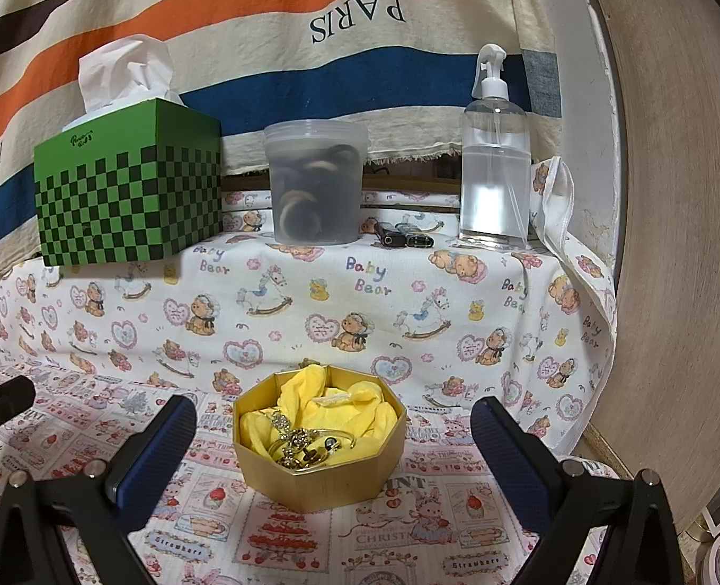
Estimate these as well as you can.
measured depth of the jewelry seen at (303, 442): 0.208 m
nearer of point (570, 273) and the gold box seen at (321, 482): the gold box seen at (321, 482)
the tablecloth seen at (284, 556) depth value: 0.132 m
